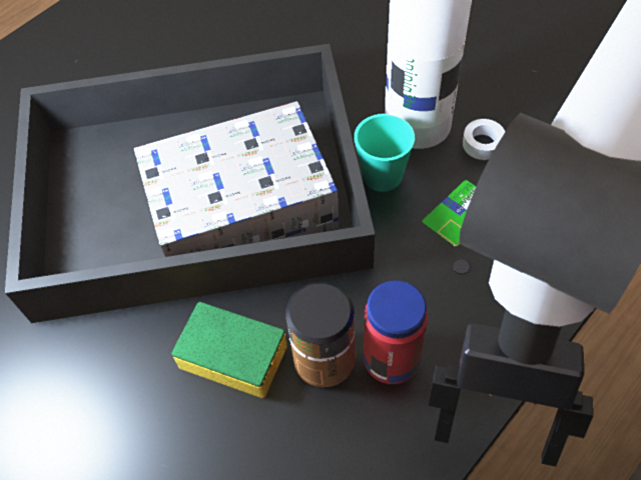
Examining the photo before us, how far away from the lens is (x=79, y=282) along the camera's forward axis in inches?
30.94

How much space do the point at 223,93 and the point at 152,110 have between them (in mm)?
99

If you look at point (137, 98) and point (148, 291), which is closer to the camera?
point (148, 291)

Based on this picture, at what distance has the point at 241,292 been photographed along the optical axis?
33.58 inches

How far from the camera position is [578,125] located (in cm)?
47.2

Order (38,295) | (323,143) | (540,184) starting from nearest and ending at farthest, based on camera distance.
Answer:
(540,184)
(38,295)
(323,143)

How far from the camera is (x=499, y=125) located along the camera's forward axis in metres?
0.94

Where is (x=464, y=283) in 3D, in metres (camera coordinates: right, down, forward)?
(0.166, 0.050, 0.847)

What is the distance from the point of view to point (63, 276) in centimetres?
78.7

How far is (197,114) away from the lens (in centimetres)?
99.8

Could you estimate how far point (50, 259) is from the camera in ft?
2.90

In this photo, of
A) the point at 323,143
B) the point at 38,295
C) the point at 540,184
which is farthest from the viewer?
the point at 323,143

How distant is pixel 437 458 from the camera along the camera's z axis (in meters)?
0.74

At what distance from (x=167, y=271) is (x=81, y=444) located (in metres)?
0.20

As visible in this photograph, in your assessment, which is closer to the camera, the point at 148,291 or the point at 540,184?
the point at 540,184

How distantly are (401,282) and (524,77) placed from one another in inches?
17.92

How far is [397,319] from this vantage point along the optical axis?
68.3 centimetres

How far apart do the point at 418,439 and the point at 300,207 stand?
28.1 centimetres

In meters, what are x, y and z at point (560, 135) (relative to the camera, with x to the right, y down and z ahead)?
(0.153, -0.067, 0.469)

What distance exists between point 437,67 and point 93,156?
460 mm

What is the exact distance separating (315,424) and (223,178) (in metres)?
0.29

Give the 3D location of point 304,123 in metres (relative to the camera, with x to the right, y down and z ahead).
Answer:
(-0.019, -0.140, 0.878)

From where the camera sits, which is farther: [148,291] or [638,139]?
[148,291]
